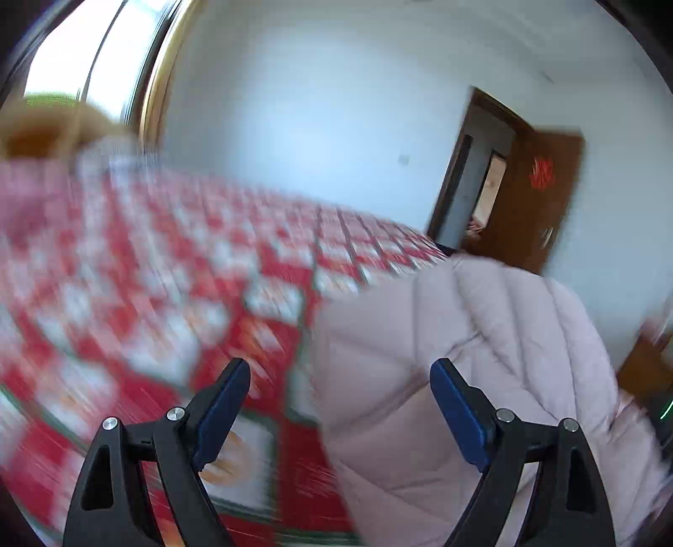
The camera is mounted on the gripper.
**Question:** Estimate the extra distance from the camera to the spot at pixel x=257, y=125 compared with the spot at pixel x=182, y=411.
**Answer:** Estimated 1.60 m.

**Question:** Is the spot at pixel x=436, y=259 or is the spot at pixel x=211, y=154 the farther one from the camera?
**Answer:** The spot at pixel x=211, y=154 is the more distant one.

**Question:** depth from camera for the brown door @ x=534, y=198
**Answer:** Close to 1.74 m.

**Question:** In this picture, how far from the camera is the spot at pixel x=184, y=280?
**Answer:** Looks like 0.33 m.

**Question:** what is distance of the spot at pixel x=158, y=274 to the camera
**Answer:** Its depth is about 0.33 m.

